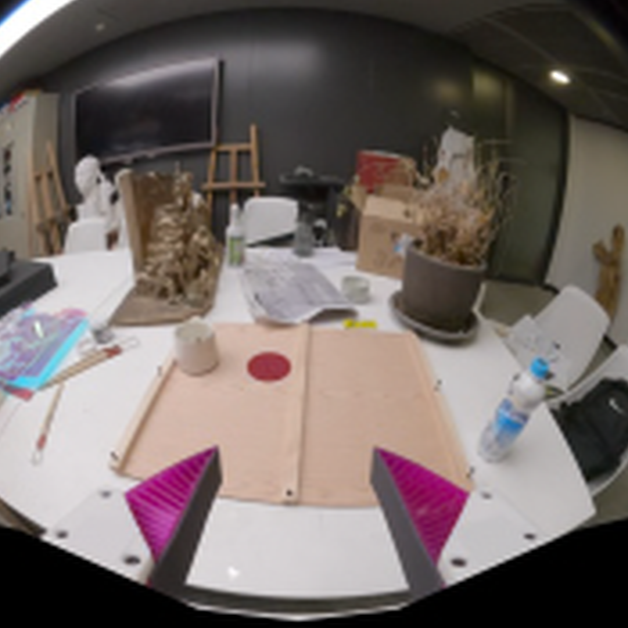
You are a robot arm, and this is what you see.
Which is further into the scene, the tan mat at [310, 421] or the small red disc at [270, 367]?
1: the tan mat
2: the small red disc
Answer:
2: the small red disc
Which is further into the scene, the small pale cup at [199, 349] or the surface at [410, 145]?
1: the surface at [410, 145]
2: the small pale cup at [199, 349]
Answer:
1: the surface at [410, 145]
Which is further into the scene, the surface at [518, 245] or the wooden rack at [163, 252]?
1: the wooden rack at [163, 252]
2: the surface at [518, 245]
Answer:
2: the surface at [518, 245]
Which is further into the scene, the white worktop at [84, 453] or the potted dry plant at [446, 270]?
1: the white worktop
2: the potted dry plant
Answer:
2: the potted dry plant
Which is further into the scene, the surface at [324, 87] or the surface at [346, 367]?
1: the surface at [324, 87]
2: the surface at [346, 367]
Answer:
1: the surface at [324, 87]
What's the camera's distance to the surface at [468, 152]?
1: 108.0 cm
2: 199.4 cm
Answer:
2: 199.4 cm
